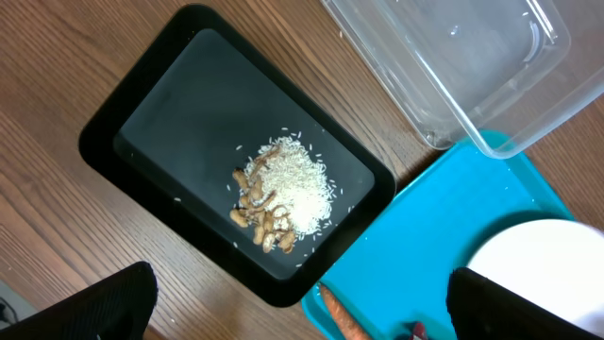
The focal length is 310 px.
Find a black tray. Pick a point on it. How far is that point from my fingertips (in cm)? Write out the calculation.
Where the fingertips would meet: pixel (300, 279), depth: about 9.5 cm
Black tray: pixel (202, 100), depth: about 32.1 cm
Forward = object depth - fingertip depth = 32.1 - 9.5 = 22.6 cm
Right of the fingertips: about -10.5 cm
Down from the fingertips: about -10.7 cm
Total distance = sqrt(forward^2 + right^2 + down^2) = sqrt(22.6^2 + (-10.5)^2 + (-10.7)^2) = 27.1 cm
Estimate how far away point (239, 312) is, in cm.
36.2
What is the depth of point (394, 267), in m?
0.364
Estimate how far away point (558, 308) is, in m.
0.377
